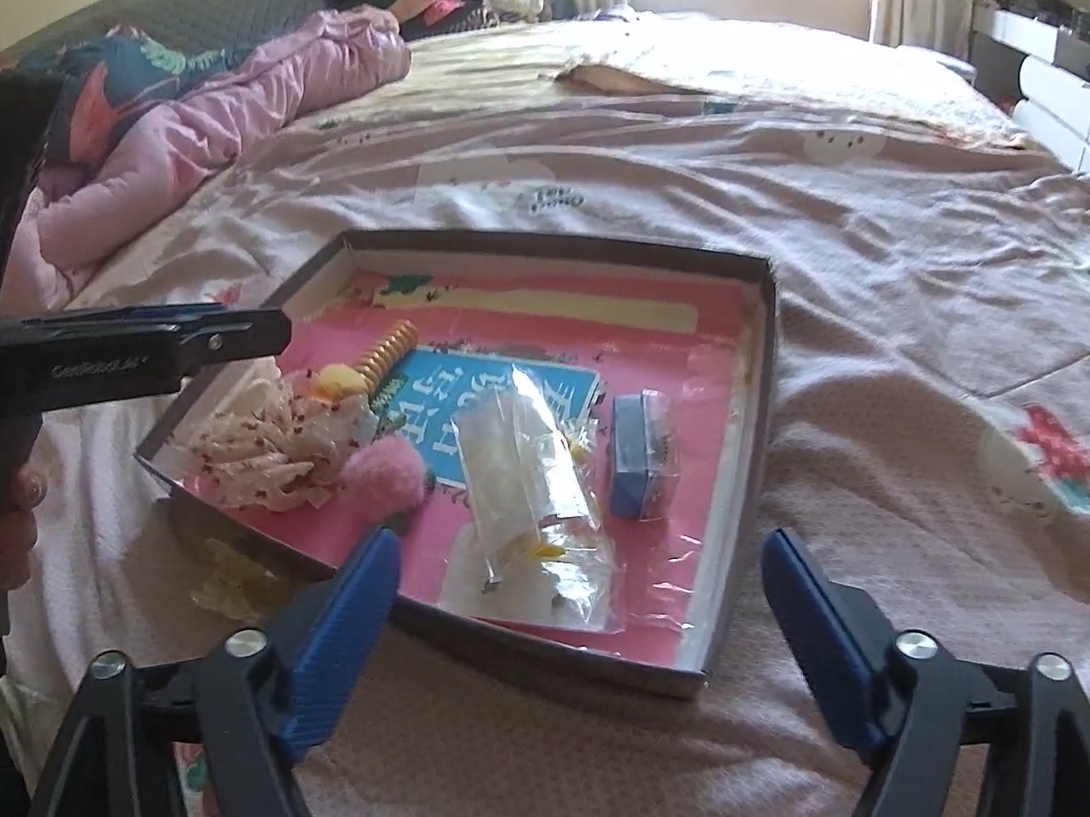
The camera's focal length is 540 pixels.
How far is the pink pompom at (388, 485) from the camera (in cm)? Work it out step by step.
Physical span ≈ 3.0 cm
Edge pixels: (369, 446), (402, 511)
Span in pixels = √((402 − 369)² + (511 − 446)²) = 73 px
Depth = focal length × physical span / span in pixels = 540 × 3.0 / 73 = 22.2 cm
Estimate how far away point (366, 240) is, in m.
0.362
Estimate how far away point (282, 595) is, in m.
0.194
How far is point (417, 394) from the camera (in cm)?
27.8
